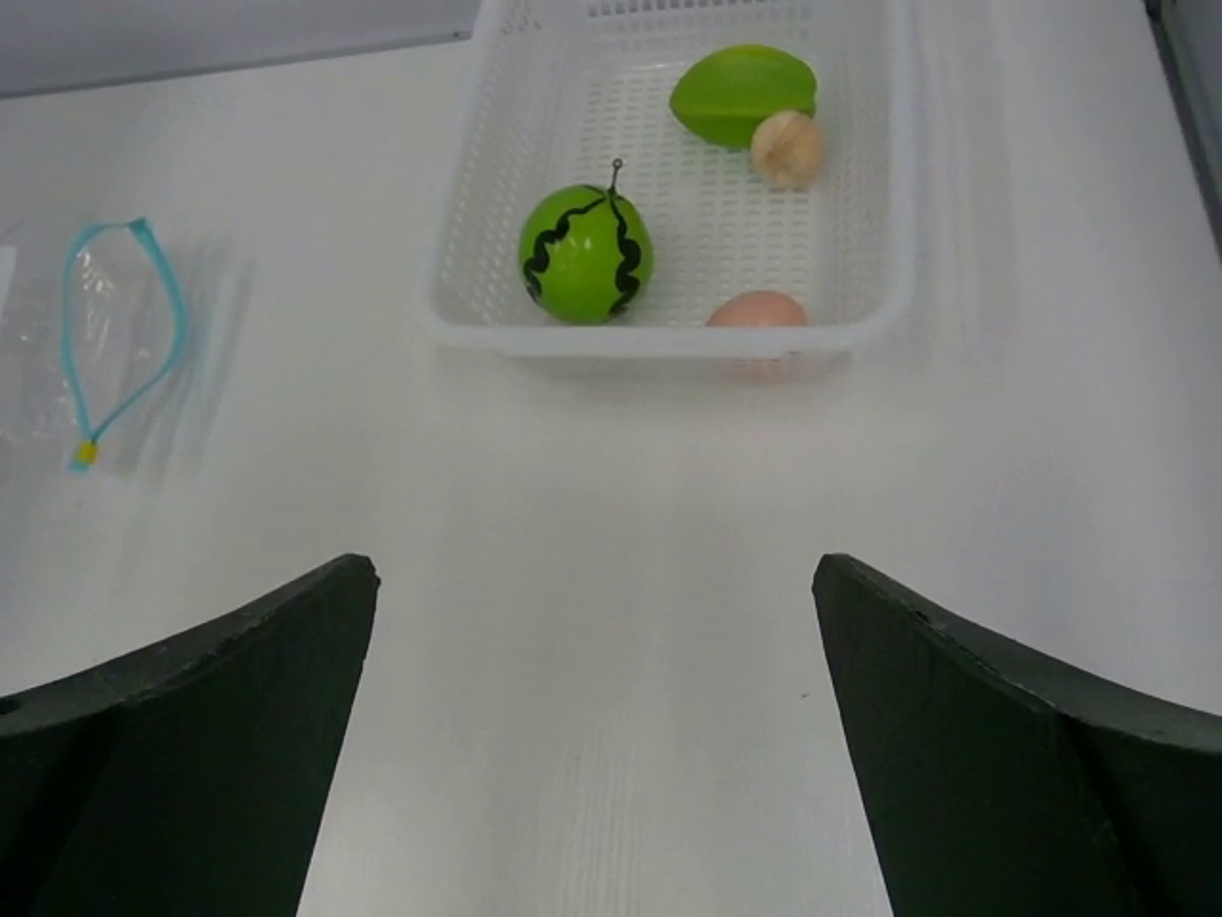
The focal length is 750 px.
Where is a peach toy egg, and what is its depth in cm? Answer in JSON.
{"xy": [753, 310], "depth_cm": 42.2}
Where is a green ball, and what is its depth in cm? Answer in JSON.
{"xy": [583, 249], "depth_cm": 42.5}
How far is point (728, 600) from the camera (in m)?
0.41
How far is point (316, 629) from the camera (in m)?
0.12
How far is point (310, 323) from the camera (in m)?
0.55
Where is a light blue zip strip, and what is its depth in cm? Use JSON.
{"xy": [86, 453], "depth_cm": 51.6}
